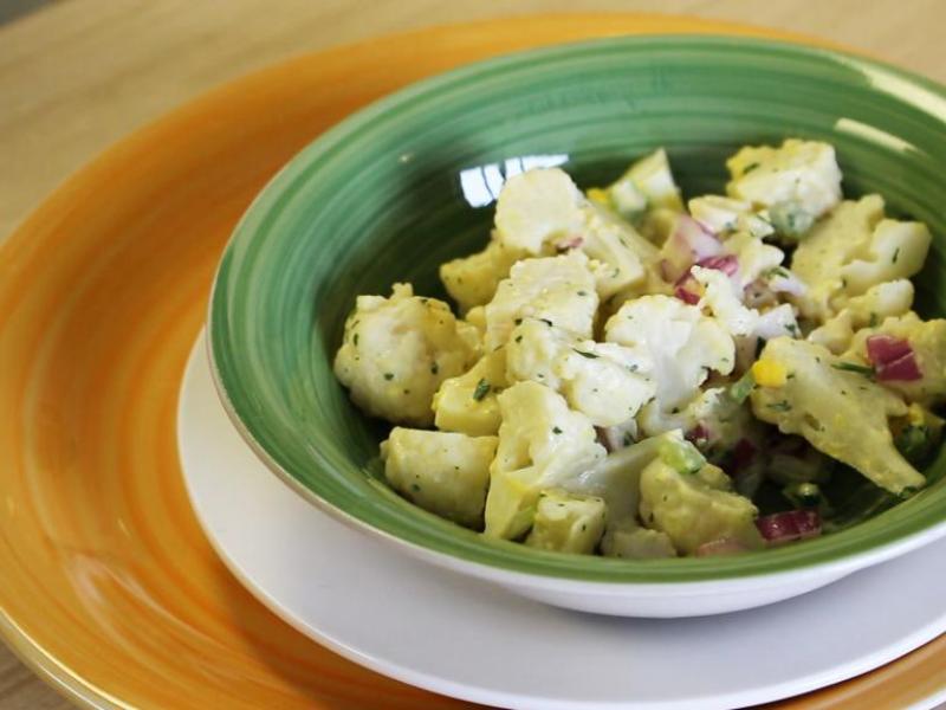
[request] How far into the scene is the cauliflower salad at (661, 361), counting from the camera?
[reply] Around 37.9 cm
[request] Does the gap between the lens and the diced red onion piece at (789, 525) exceed 30 cm?
[reply] Yes
[request] camera to the spot at pixel (325, 303) distance pls
[reply] Around 40.9 cm
[request] What depth would a depth sensor at the camera report for the cauliflower floret at (835, 412)?
[reply] Around 37.3 cm
[request] Which lies at the greater depth: the spot at pixel (282, 89) or the spot at pixel (435, 460)?
[reply] The spot at pixel (282, 89)
[request] Quick one: depth of the spot at pixel (474, 414)?
[reply] Around 37.2 cm
[request] Please compute the straight-line distance between the cauliflower floret at (835, 412) and the diced red onion piece at (789, 525).
[reply] Around 2.6 cm
